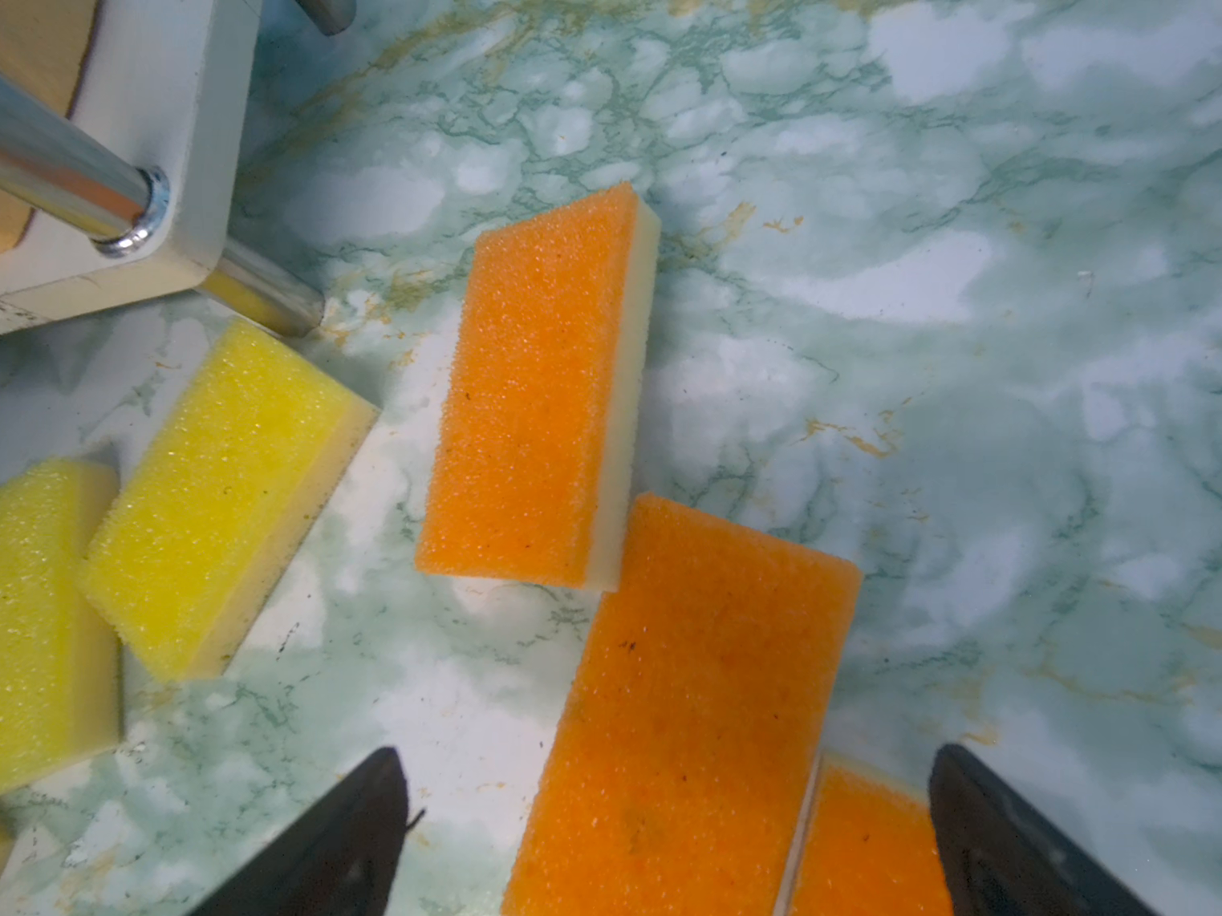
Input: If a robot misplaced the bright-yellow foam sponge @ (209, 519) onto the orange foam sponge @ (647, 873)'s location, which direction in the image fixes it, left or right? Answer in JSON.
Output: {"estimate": "left"}
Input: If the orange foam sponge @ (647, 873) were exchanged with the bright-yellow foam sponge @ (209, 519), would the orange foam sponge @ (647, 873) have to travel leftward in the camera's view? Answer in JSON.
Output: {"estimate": "yes"}
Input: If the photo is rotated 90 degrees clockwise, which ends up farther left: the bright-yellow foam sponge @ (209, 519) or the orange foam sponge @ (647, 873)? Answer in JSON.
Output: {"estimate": "the orange foam sponge"}
